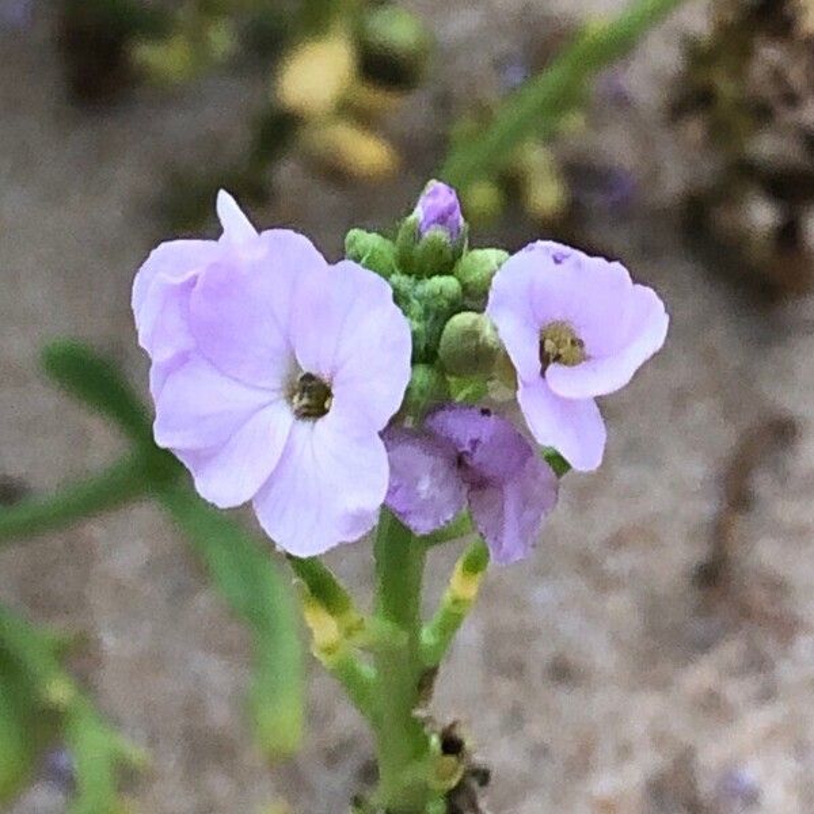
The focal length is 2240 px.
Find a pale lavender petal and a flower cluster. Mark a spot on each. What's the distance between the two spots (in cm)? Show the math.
Pale lavender petal: pixel (354, 342), depth ≈ 10.7 cm
Flower cluster: pixel (385, 373), depth ≈ 10.7 cm
Offset in the image plane ≈ 0.2 cm
Depth offset = 10.7 − 10.7 = 0.0 cm
Straight-line distance = √(offset in the image plane² + depth offset²) = √(0.2² + 0.0²) = 0.2 cm
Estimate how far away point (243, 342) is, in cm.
10.9
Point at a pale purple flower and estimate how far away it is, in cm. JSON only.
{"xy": [274, 377], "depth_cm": 11.2}
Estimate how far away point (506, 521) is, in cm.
11.3
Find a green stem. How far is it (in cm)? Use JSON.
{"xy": [399, 670], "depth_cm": 12.6}
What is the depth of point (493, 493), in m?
0.113
